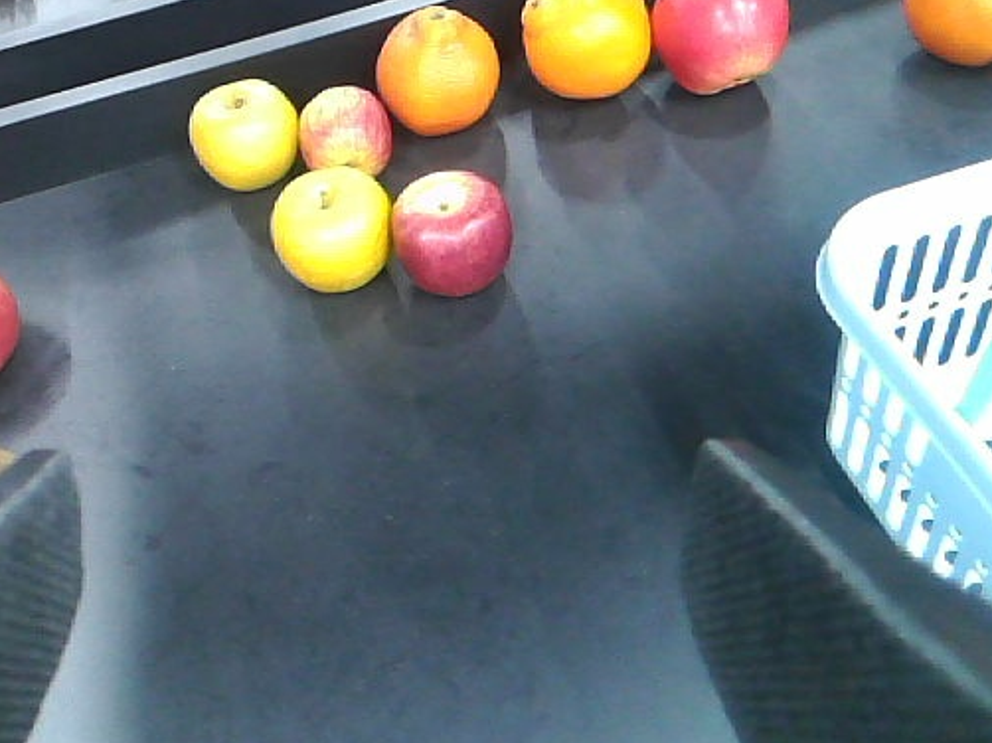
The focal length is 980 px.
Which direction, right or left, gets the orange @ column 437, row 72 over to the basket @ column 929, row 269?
right
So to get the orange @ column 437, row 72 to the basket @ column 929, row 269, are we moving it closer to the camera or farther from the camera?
closer
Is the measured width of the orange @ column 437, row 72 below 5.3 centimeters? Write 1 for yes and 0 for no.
0
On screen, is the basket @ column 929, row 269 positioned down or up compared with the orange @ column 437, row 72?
down
